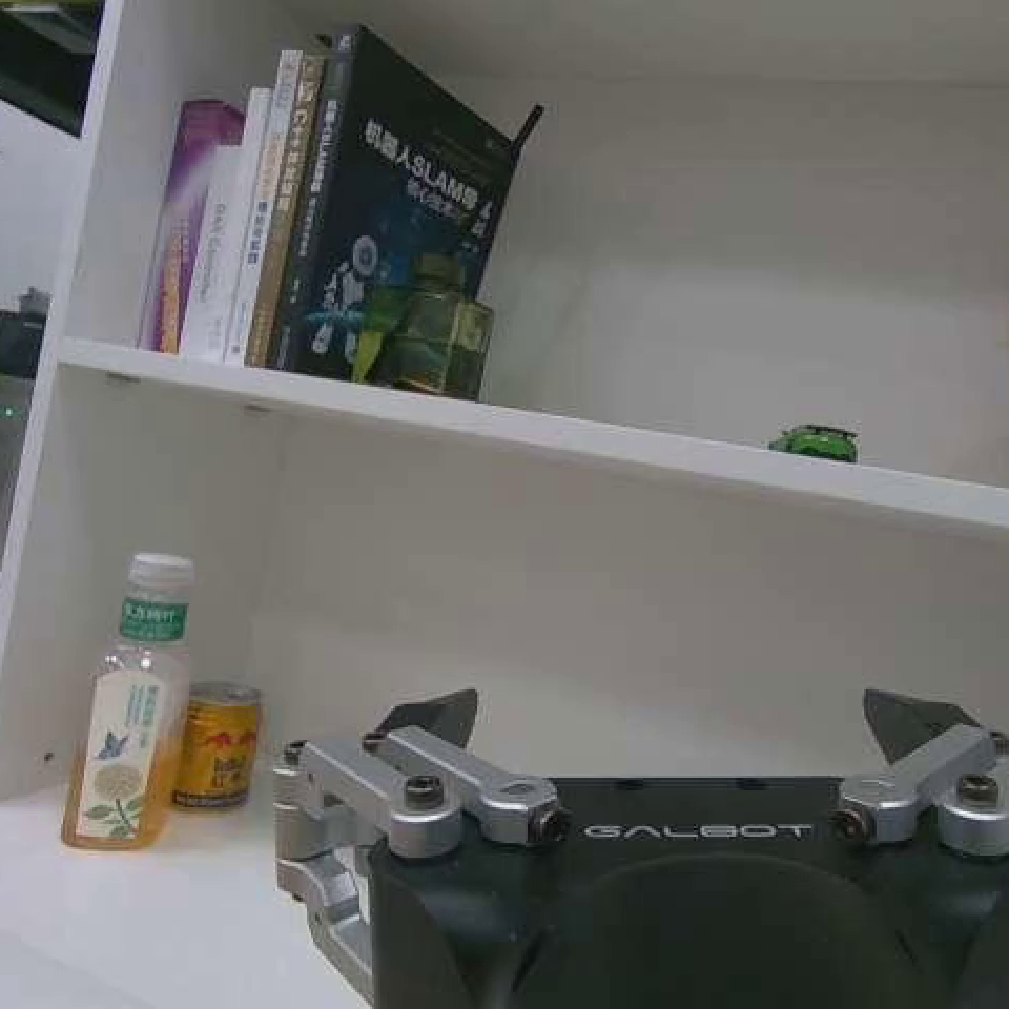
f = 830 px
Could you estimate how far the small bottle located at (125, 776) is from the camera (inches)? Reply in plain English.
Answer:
22.3 in or so.
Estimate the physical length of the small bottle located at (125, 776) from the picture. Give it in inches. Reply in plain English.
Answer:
My estimate is 8.0 in.
